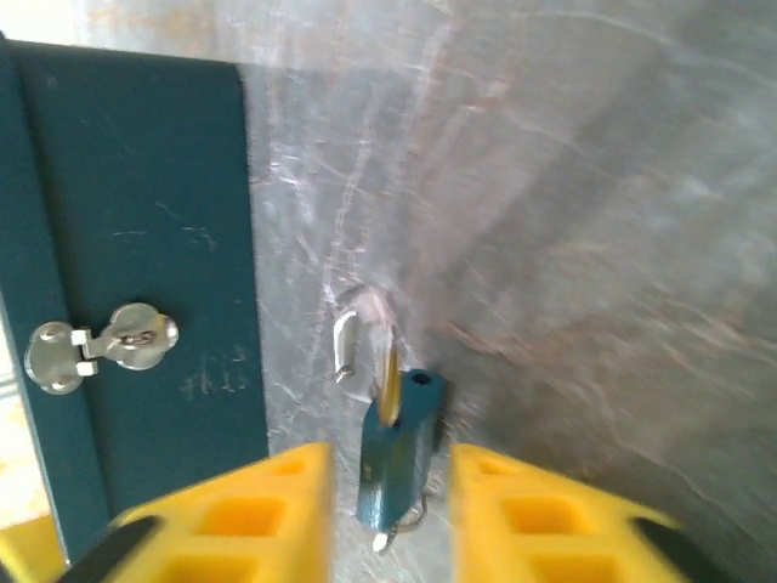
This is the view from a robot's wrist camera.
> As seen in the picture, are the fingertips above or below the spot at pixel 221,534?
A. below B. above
B
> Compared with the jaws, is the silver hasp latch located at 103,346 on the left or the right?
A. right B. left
B
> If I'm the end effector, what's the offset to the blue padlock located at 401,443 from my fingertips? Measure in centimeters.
0.1cm to the right; 0.3cm up; 0.3cm forward.
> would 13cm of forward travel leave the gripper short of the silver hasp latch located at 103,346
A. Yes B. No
B
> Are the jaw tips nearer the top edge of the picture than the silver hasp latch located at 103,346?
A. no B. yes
A
